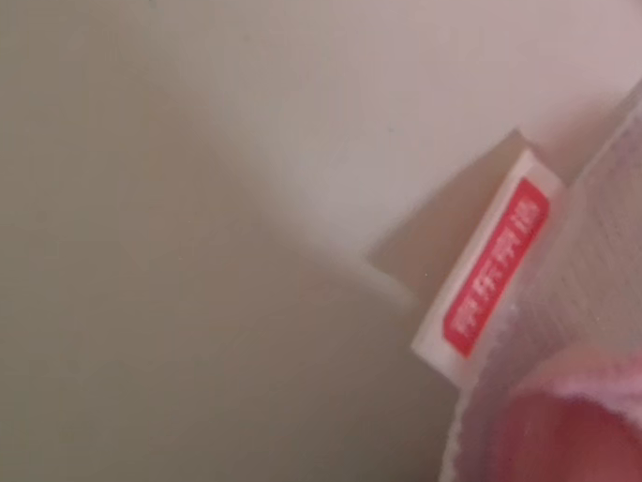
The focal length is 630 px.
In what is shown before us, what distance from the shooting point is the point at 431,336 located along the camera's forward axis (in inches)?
3.59

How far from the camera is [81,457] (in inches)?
3.06

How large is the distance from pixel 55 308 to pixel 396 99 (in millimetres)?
41

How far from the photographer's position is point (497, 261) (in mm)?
89

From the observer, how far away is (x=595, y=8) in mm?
81

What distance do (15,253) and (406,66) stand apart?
44 millimetres

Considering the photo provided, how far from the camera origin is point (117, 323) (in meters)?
0.073

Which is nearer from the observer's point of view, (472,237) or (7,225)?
(7,225)

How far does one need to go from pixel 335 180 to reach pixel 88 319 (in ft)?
0.096

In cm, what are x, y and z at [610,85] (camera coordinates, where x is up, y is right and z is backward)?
(2.2, 4.3, -8.6)

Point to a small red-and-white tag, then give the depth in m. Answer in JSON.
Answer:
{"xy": [500, 267], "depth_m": 0.090}

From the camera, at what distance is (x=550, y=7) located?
7.8 centimetres

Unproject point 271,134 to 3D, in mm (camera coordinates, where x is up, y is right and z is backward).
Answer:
(11, -5, -71)

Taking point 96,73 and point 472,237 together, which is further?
point 472,237

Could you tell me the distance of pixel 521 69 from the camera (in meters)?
0.080

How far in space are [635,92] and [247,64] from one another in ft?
0.197

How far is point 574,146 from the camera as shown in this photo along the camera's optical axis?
8.7 cm
